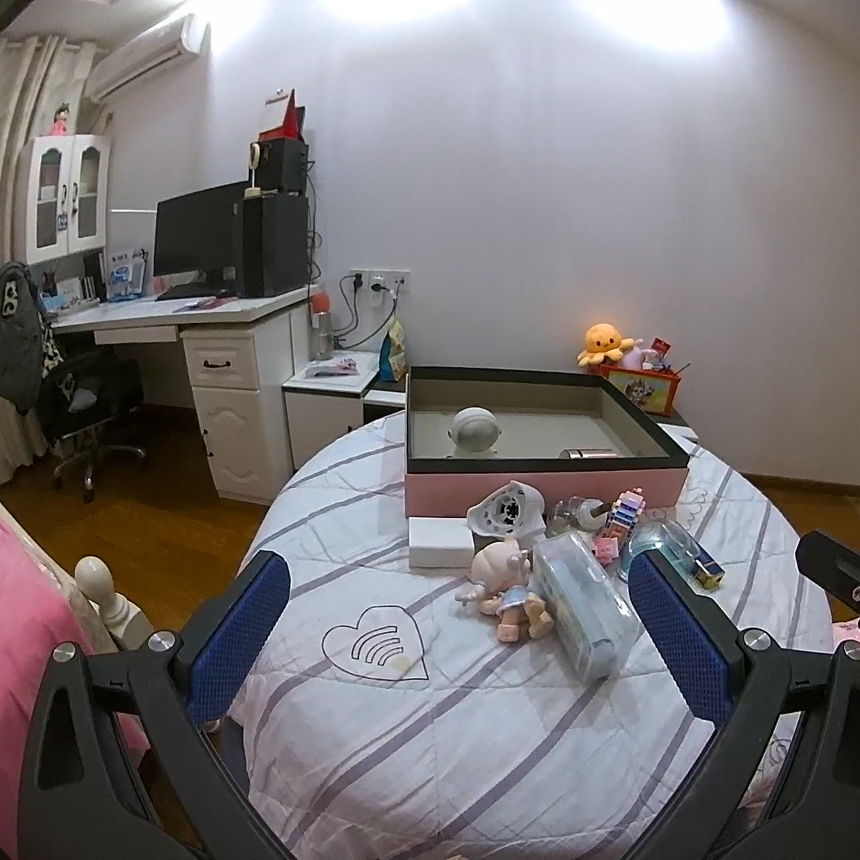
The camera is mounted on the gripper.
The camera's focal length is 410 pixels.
Measure the white box located at (441,542) to the monitor located at (195,225), straight line. Approx. 1745 millimetres
Estimate depth: the doll located at (500,568). Approx. 269 millimetres
Quick one: is the white box under 23 millimetres wide? (Y/N) N
between the striped white cloth and the monitor which is further from camera The monitor
